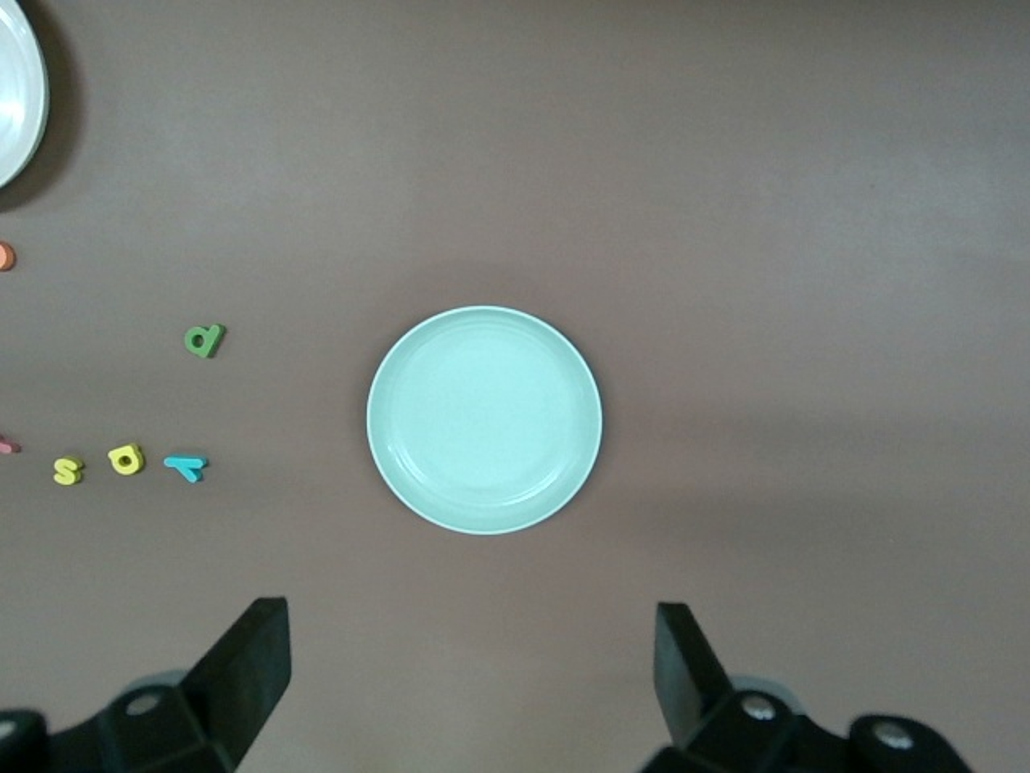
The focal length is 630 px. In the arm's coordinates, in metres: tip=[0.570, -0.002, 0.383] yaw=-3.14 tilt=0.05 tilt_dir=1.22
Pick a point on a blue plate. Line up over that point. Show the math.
Blue plate: at (485, 401)
Spot straight below the gripper: (510, 386)
Error right in the picture ≈ -0.022 m
Error up in the picture ≈ -0.013 m
Picture right, in the arm's axes = (cos(yaw), sin(yaw)) = (cos(-3.14), sin(-3.14)) = (-1.000, -0.002)
Picture up, in the arm's axes = (-sin(yaw), cos(yaw)) = (0.002, -1.000)
Move = error right × picture right + error up × picture up = -0.022 × (-1.000, -0.002) + (-0.013) × (0.002, -1.000) = (0.022, 0.013) m
New position = tip + move = (0.570, -0.002) + (0.022, 0.013) = (0.592, 0.011) m
Length of the move = √(0.022² + 0.013²) = 0.026 m
Lined up before moving (within 0.02 m)? 0.026 ≥ 0.02, so no
